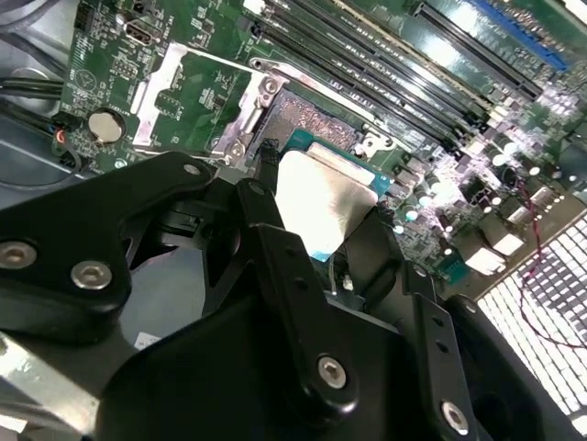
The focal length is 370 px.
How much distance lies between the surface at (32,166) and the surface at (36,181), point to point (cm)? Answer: ~1.4 cm
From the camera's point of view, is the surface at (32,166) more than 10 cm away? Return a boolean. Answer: true
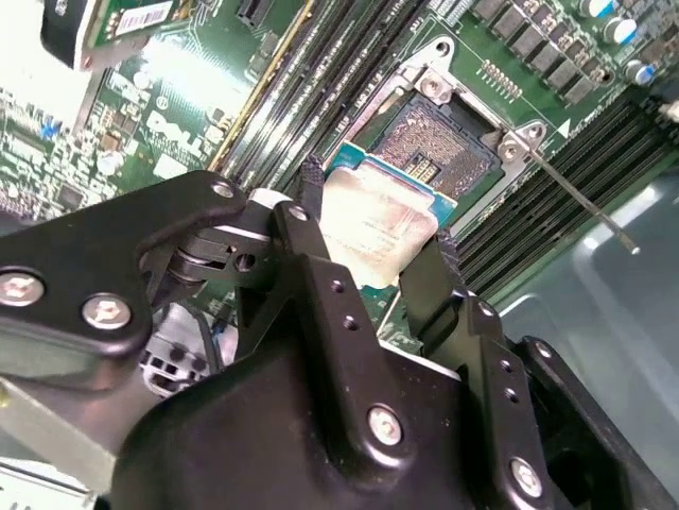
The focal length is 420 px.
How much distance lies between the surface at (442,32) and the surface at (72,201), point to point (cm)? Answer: ~19.2 cm
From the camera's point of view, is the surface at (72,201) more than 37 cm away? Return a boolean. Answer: false
